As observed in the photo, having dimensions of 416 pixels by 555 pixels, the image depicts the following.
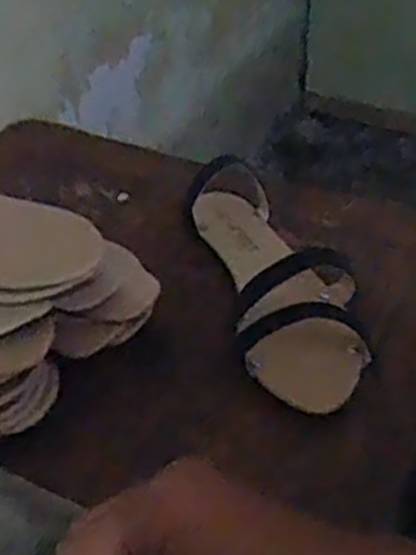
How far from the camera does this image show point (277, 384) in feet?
1.672

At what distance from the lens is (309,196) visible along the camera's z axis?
4.661 feet

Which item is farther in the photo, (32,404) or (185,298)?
(185,298)

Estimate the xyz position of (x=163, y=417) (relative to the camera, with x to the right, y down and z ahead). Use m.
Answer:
(-0.026, 0.085, 0.515)

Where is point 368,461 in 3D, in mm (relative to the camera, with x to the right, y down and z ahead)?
(95, 109, 490)

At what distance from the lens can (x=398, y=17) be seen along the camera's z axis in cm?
120.2

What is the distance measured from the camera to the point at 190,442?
19.96 inches

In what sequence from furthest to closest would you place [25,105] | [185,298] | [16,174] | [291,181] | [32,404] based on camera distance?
[291,181] → [25,105] → [16,174] → [185,298] → [32,404]

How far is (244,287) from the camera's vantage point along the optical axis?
57.0 centimetres

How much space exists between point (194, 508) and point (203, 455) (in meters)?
0.184

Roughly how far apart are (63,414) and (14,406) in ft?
0.116

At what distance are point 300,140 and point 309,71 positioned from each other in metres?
0.112

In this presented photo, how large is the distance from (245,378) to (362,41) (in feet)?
3.079

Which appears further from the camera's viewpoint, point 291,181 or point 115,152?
point 291,181

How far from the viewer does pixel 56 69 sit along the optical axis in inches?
31.93

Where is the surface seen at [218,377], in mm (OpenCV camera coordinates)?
(7, 62, 525)

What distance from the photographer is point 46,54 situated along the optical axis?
2.625 ft

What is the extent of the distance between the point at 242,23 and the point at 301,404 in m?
0.837

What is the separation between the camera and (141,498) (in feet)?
1.068

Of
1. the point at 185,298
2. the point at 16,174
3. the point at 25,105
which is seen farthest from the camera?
the point at 25,105

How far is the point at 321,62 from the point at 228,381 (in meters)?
0.932

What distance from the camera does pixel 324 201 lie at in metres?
1.418

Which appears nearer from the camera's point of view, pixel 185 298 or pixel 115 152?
pixel 185 298
